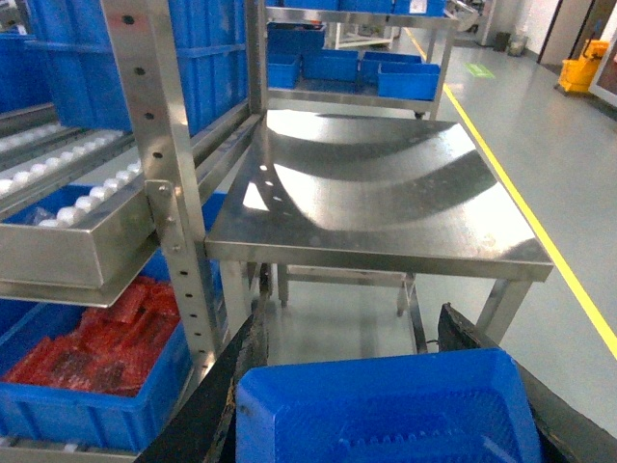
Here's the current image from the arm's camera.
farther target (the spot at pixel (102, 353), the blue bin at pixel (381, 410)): the spot at pixel (102, 353)
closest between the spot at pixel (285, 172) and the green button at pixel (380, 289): not in view
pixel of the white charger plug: can't see any white charger plug
